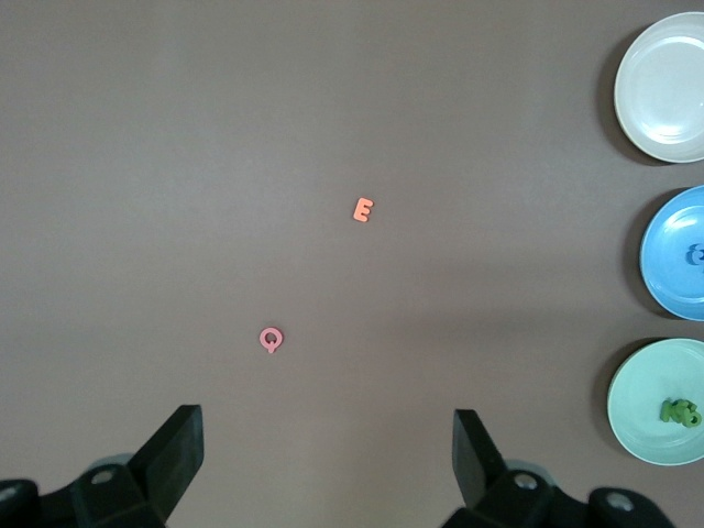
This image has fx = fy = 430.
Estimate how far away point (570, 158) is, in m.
0.616
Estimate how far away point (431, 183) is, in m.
0.619
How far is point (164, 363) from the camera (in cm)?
64.8
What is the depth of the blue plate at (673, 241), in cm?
63.0
